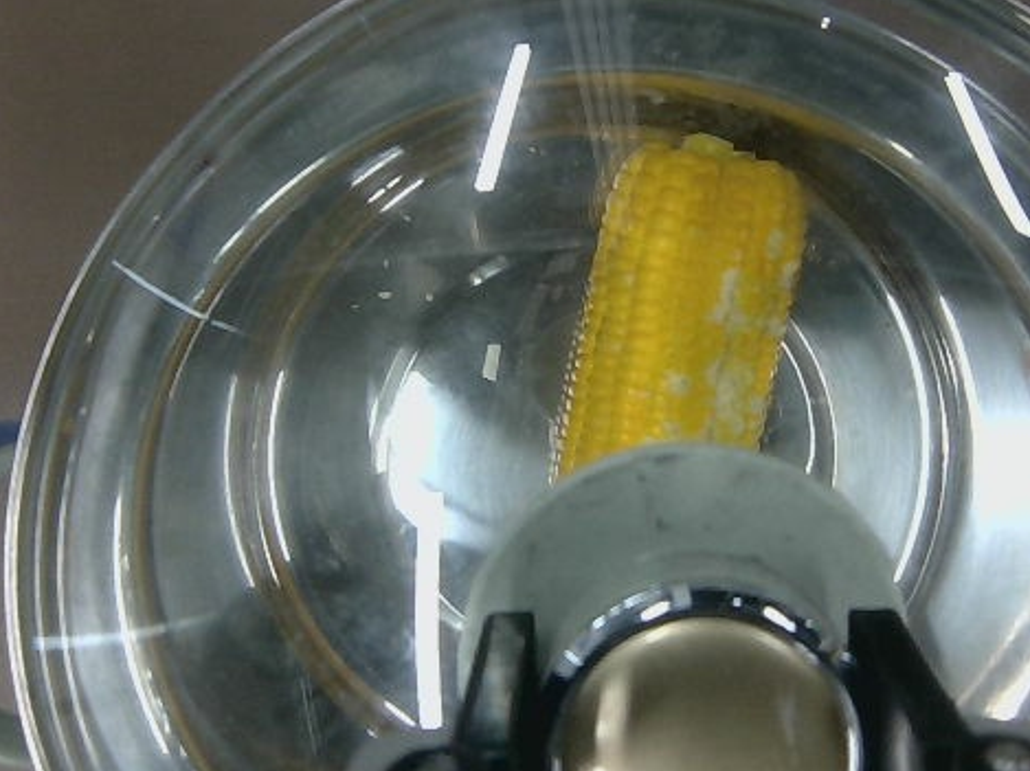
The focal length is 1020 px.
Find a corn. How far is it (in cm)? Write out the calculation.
Location: (695, 264)
Edge pixels: (588, 296), (781, 339)
Size in pixels = √((781 - 588)² + (339 - 296)²) = 198 px
Real size ≈ 4.8 cm
Depth = focal length × real size / size in pixels = 1020 × 4.8 / 198 = 24.7 cm
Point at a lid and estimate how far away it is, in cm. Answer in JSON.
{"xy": [306, 365], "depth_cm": 25.9}
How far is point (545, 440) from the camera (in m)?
0.295
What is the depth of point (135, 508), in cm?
20.2
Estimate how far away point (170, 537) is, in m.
0.211
